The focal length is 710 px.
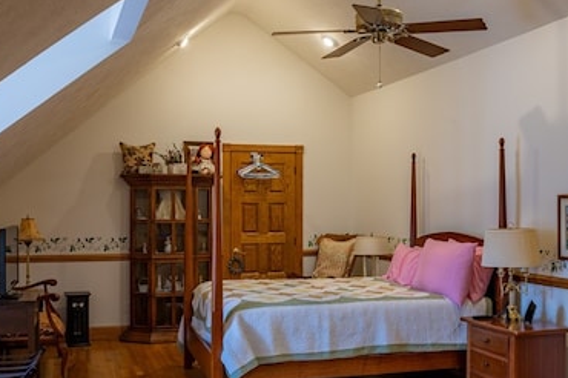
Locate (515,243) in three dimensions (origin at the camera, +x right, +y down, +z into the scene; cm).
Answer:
(148, 35, 447)

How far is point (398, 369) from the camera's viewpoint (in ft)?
15.9

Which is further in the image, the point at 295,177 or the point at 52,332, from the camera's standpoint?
the point at 295,177

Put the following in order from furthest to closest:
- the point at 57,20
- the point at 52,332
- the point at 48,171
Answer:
1. the point at 48,171
2. the point at 52,332
3. the point at 57,20

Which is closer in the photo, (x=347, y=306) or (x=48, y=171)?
(x=347, y=306)

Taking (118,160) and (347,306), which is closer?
(347,306)

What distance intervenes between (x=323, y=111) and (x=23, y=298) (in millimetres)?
4315

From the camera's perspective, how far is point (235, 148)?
795 cm

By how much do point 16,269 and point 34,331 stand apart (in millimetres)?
2555

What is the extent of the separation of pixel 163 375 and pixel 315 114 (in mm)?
3668

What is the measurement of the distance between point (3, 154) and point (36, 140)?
2.34 ft

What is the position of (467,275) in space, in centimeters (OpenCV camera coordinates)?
(132, 62, 502)

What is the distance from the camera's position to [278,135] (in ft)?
26.6

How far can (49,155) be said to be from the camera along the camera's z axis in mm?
7408

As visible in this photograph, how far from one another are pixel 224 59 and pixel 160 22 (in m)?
3.29

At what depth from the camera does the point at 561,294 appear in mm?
4667

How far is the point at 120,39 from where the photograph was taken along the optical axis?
4.40 meters

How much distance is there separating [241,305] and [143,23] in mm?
1862

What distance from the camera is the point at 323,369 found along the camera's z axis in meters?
4.69

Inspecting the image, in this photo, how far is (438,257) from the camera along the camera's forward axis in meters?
5.30

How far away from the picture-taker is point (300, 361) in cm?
463

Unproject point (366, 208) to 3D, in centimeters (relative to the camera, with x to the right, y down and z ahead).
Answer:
(92, 22, 792)

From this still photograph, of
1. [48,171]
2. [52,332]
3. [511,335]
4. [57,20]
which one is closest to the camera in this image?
[57,20]
